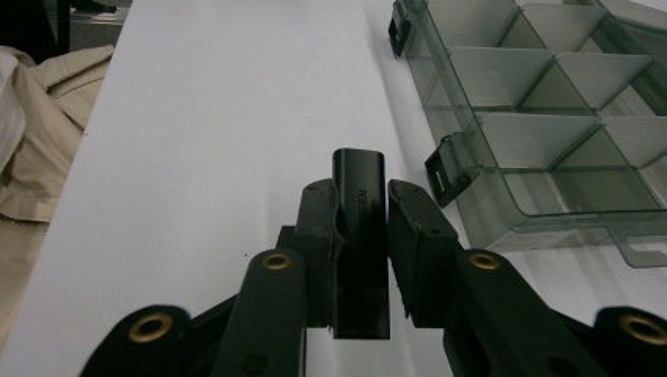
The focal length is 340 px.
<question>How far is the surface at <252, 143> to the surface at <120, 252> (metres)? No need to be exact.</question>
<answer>0.08 metres</answer>
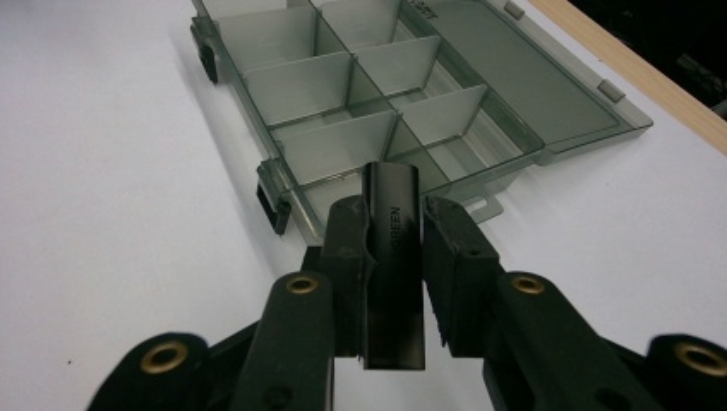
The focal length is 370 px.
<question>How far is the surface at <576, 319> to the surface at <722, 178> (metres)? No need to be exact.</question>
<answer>0.30 metres</answer>
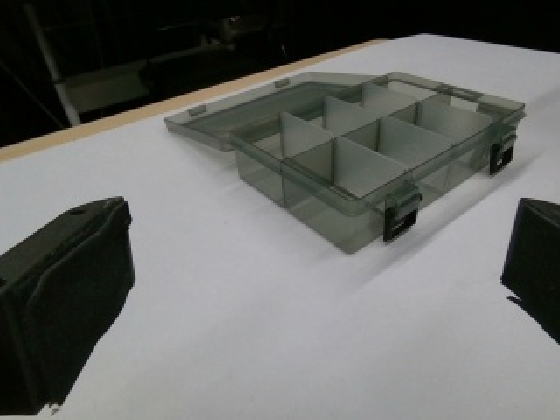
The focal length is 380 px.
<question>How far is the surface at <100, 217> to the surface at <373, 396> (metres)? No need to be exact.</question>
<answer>0.13 metres</answer>
